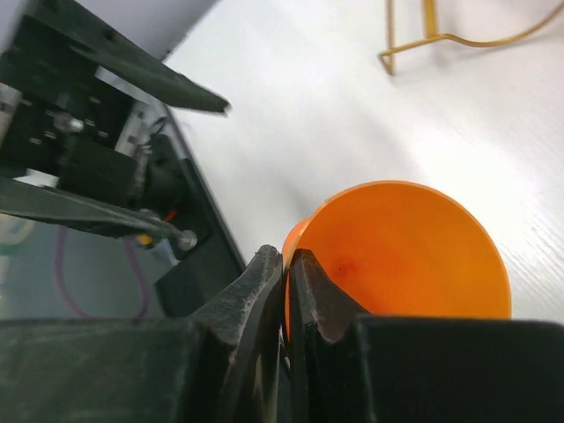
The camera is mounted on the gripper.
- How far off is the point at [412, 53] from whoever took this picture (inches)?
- Roughly 16.6 inches.
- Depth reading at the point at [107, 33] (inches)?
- 9.0 inches from the camera.
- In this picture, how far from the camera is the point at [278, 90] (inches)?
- The depth is 20.1 inches.
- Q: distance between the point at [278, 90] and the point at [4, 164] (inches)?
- Looks like 13.8 inches.
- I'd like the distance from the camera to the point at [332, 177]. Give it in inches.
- 17.5 inches, roughly.
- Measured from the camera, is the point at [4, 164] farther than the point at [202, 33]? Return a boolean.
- False
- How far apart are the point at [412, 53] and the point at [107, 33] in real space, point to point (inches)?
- My estimate is 12.8 inches.
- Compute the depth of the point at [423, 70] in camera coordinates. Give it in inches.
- The depth is 16.2 inches.
